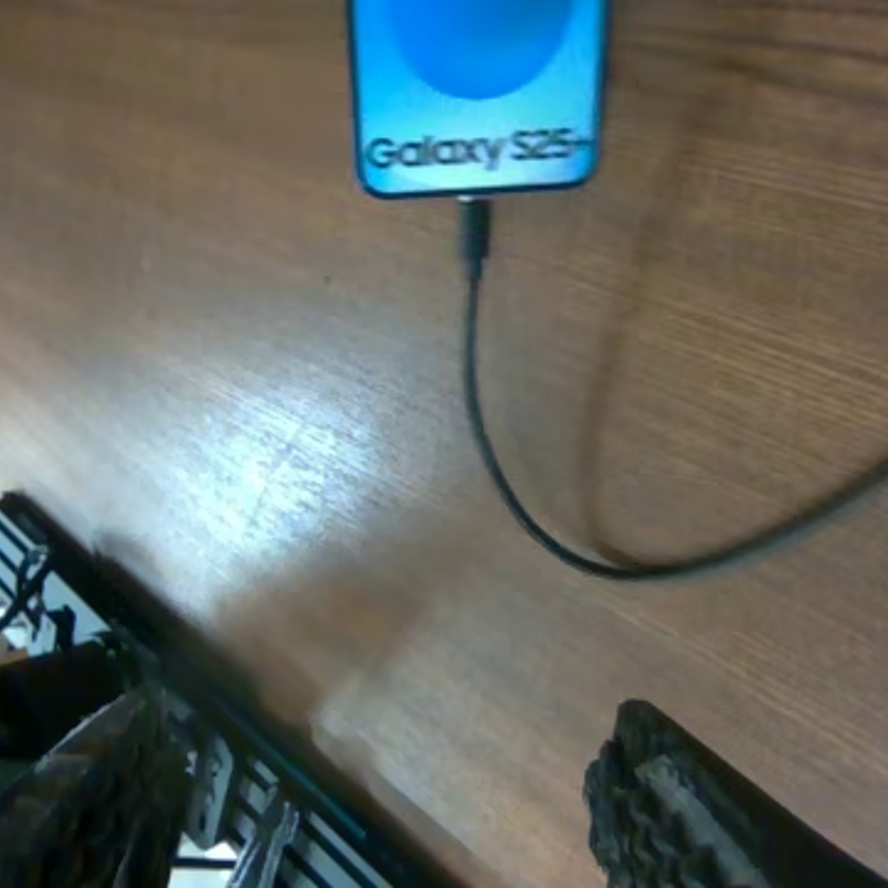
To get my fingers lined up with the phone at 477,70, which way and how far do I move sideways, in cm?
2.2 cm right

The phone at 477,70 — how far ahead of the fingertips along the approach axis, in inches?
7.0 in

